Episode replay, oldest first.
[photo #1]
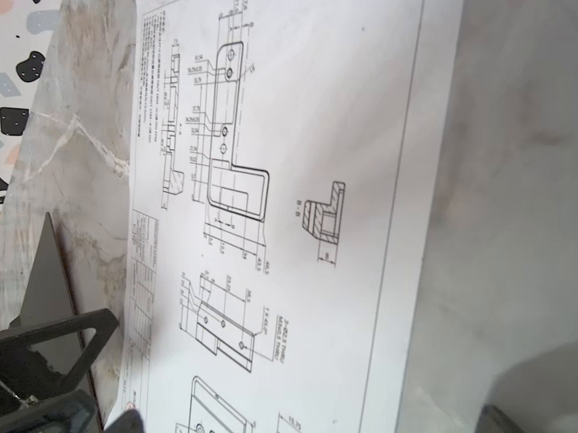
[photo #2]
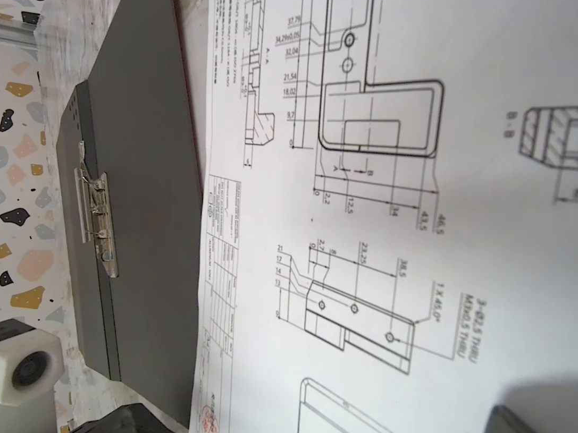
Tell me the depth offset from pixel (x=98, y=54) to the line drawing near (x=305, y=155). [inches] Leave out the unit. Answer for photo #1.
-5.9
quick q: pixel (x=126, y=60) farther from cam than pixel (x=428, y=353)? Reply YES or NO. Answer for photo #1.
YES.
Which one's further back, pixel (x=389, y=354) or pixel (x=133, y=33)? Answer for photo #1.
pixel (x=133, y=33)
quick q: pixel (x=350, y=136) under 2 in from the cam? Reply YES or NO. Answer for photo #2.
NO.
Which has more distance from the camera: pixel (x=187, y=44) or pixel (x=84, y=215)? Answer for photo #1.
pixel (x=84, y=215)
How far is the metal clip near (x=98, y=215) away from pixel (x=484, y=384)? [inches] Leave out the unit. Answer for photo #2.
15.2
